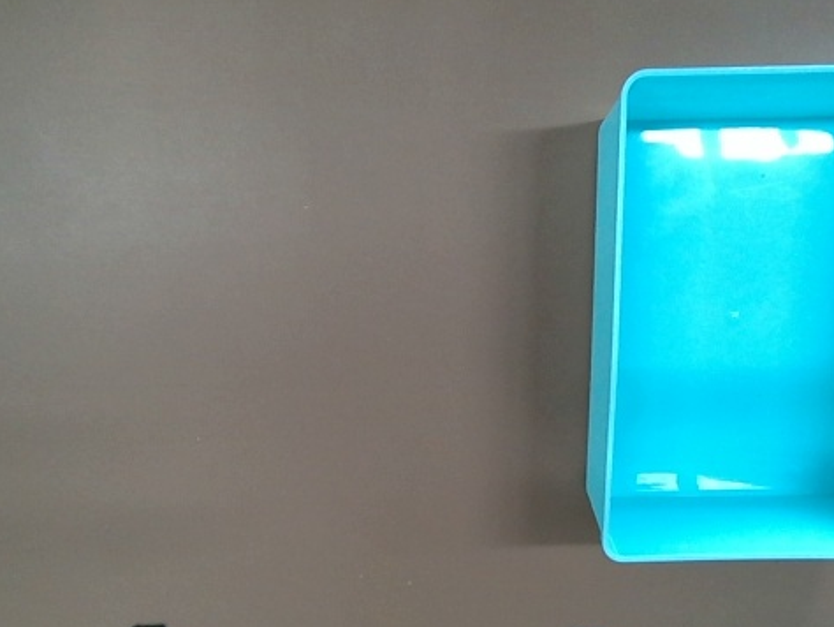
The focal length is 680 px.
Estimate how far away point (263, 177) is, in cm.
52.2
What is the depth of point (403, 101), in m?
0.51
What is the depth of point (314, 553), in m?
0.59
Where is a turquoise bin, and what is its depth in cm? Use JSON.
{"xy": [785, 331], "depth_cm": 53.6}
